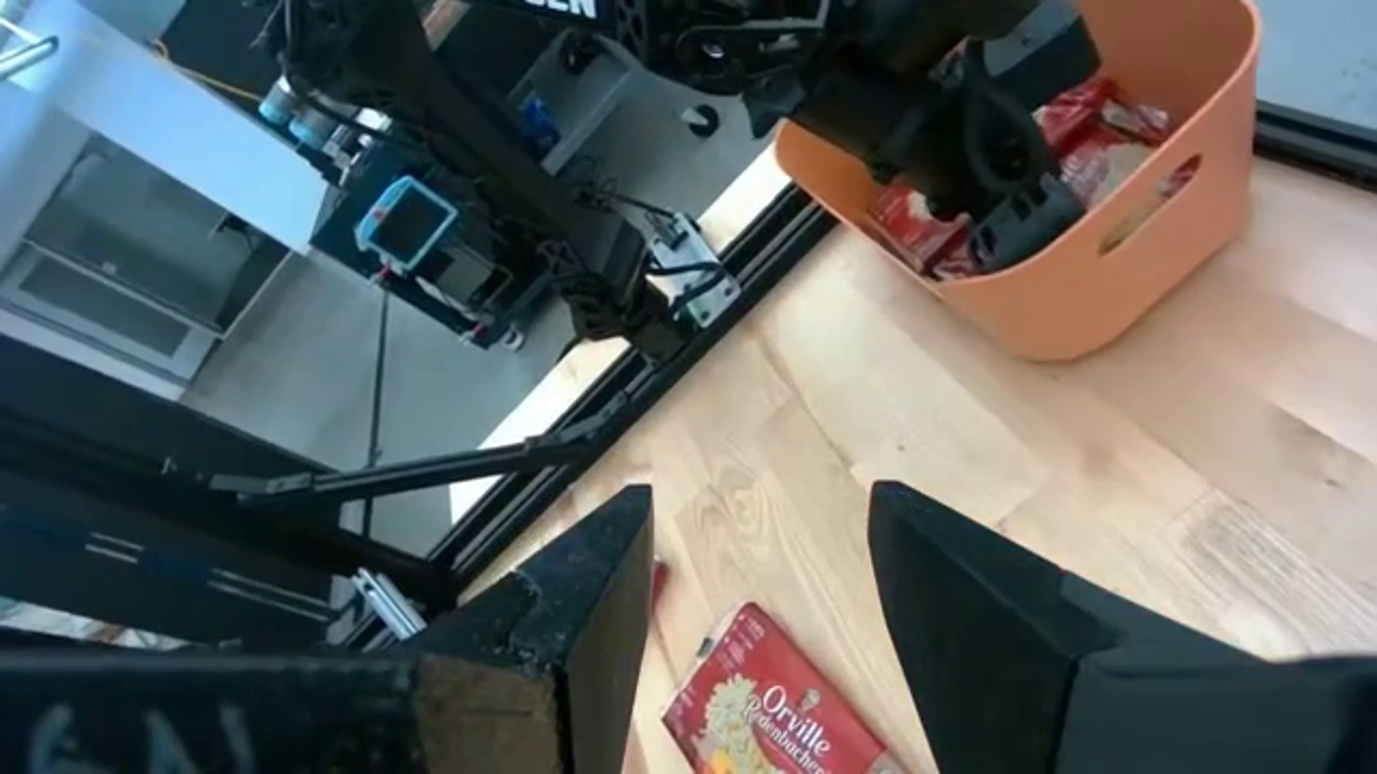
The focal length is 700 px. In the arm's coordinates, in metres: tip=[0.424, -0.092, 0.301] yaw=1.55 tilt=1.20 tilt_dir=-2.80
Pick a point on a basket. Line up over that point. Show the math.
Basket: at (1119, 237)
Where the gripper would land: below the picture
Gap right in the picture ≈ 0.071 m
Gap up in the picture ≈ 0.219 m
Picture right, in the arm's axes = (cos(yaw), sin(yaw)) = (cos(1.55), sin(1.55)) = (0.021, 1.000)
Picture up, in the arm's axes = (-sin(yaw), cos(yaw)) = (-1.000, 0.021)
Move = gap right × picture right + gap up × picture up = 0.071 × (0.021, 1.000) + 0.219 × (-1.000, 0.021) = (-0.218, 0.076) m
Goal = tip + move = (0.424, -0.092) + (-0.218, 0.076) = (0.206, -0.016) m
Length of the move = √((-0.218)² + 0.076²) = 0.231 m
Lined up already (within 0.02 m)? 0.231 ≥ 0.02, so no
